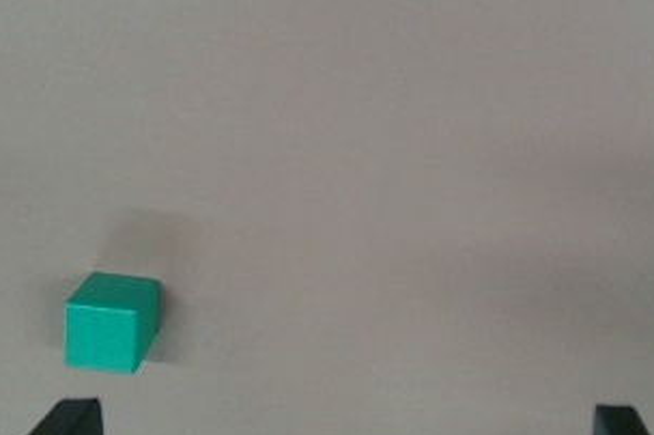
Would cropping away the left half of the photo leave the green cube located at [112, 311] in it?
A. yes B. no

B

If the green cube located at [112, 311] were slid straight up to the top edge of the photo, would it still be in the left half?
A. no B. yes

B

